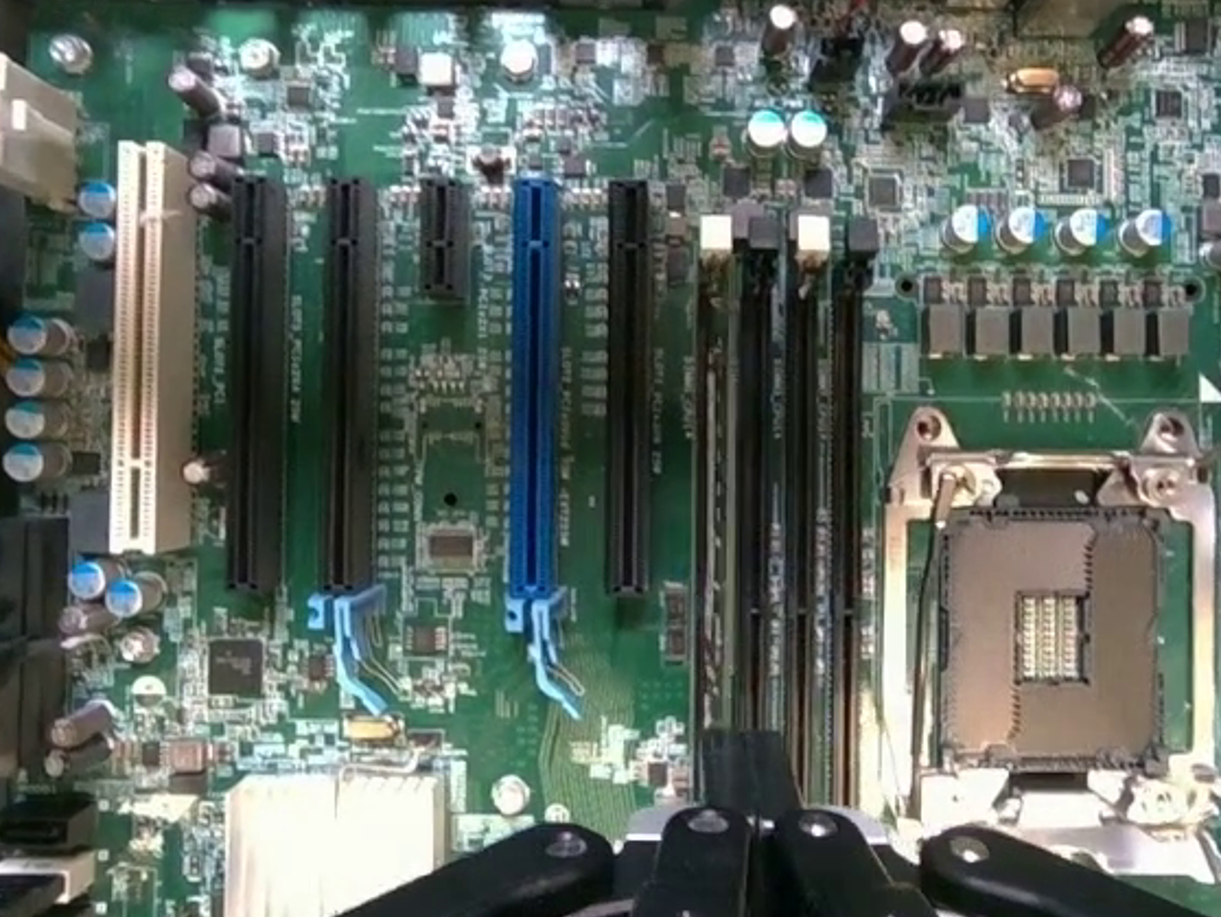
The straight-line distance between the empty processor socket at [1055, 629] and the ram at [725, 530] is three inches.
From the image, the width of the empty processor socket is estimated at two inches.
